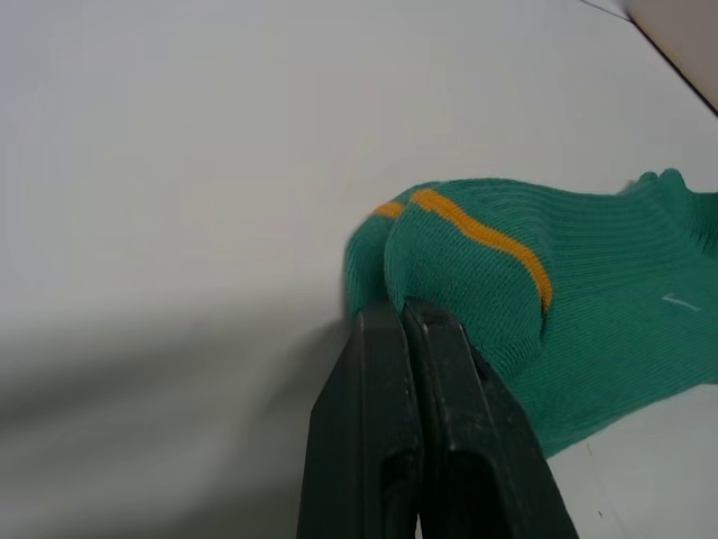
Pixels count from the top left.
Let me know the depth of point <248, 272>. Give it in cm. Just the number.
11.0

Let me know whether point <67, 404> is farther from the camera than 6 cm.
yes

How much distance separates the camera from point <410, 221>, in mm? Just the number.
103

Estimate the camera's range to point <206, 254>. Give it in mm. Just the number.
108

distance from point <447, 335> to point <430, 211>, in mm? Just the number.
40

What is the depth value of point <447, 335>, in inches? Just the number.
2.9

